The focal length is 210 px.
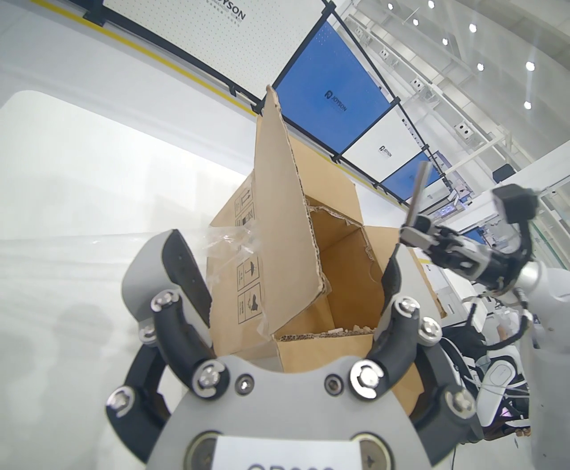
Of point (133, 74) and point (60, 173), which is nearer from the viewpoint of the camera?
point (60, 173)

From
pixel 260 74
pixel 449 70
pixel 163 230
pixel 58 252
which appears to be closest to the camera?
pixel 58 252

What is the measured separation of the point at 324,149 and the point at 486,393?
3107 mm

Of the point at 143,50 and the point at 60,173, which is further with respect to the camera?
the point at 143,50

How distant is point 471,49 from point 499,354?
7675mm

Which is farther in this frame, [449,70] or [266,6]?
[449,70]

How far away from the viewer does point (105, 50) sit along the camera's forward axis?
1.33 metres

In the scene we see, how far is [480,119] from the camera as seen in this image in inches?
217.12

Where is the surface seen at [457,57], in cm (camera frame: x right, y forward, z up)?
(452.8, 527.6, 485.8)

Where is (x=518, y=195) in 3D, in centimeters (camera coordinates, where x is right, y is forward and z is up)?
(27.0, 23.3, 4.7)

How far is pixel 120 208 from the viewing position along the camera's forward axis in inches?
12.51

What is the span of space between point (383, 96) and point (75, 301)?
3.25m

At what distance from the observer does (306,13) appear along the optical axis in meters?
1.70

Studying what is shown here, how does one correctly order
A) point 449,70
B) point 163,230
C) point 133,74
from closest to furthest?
point 163,230 < point 133,74 < point 449,70

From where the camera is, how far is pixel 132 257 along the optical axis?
0.964 ft

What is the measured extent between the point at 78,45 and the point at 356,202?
2.02 metres

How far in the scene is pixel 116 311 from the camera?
0.25m

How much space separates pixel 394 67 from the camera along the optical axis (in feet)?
17.17

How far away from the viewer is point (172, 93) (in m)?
1.59

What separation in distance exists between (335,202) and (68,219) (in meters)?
0.44

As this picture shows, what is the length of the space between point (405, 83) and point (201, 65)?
18.576 ft

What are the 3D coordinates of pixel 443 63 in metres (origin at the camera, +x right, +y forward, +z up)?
(4.260, 5.493, 4.796)

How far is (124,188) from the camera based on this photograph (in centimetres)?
33.7
